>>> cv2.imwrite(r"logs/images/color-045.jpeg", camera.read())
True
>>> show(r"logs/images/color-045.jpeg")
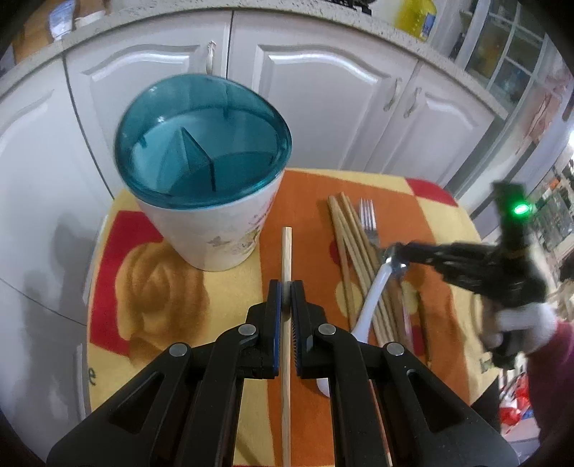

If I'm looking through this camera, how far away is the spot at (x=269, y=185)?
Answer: 12.7 cm
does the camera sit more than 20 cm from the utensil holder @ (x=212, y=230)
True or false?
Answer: false
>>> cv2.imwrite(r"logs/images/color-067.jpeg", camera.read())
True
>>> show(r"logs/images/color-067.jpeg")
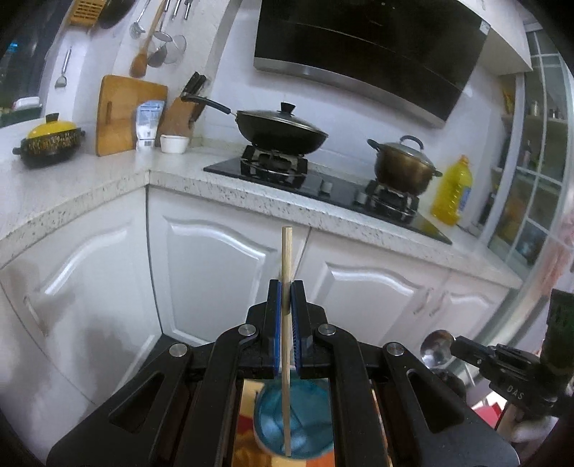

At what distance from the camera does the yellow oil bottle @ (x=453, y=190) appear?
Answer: 81.6 cm
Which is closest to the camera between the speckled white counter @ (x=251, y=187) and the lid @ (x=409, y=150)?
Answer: the speckled white counter
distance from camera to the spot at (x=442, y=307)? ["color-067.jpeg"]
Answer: 57.0 cm
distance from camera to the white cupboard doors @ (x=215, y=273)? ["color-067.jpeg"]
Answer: 60.4 cm
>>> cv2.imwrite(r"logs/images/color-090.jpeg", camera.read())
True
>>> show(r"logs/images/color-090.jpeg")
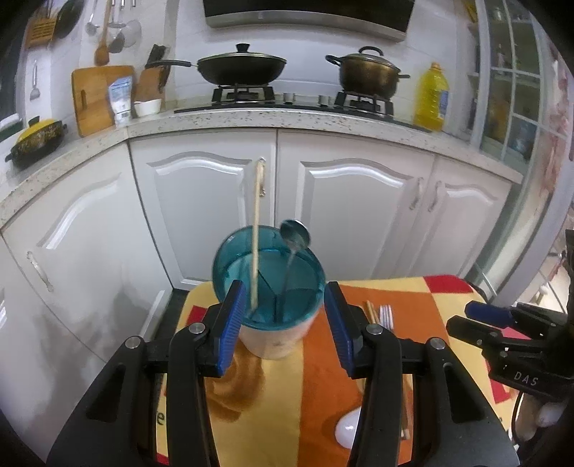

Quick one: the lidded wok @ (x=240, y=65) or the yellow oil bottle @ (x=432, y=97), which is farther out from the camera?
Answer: the yellow oil bottle
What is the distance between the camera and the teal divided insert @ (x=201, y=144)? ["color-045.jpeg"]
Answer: 17.3 cm
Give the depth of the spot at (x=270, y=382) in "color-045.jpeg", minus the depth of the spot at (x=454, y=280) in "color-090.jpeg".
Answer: -22.6 cm
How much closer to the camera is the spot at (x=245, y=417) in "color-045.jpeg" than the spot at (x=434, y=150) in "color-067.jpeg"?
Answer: 73.7 cm
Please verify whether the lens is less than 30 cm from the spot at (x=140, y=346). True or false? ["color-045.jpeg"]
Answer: true
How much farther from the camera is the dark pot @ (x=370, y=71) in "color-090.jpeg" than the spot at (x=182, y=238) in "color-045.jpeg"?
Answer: 40.6 cm
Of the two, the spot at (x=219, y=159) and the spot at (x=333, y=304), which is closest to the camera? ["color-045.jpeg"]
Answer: the spot at (x=219, y=159)
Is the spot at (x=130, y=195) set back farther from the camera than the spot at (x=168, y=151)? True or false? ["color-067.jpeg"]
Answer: false
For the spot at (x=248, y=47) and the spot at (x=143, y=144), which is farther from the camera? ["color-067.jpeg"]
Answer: the spot at (x=248, y=47)
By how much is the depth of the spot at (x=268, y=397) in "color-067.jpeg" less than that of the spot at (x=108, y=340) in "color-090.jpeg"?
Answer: 22.1 cm
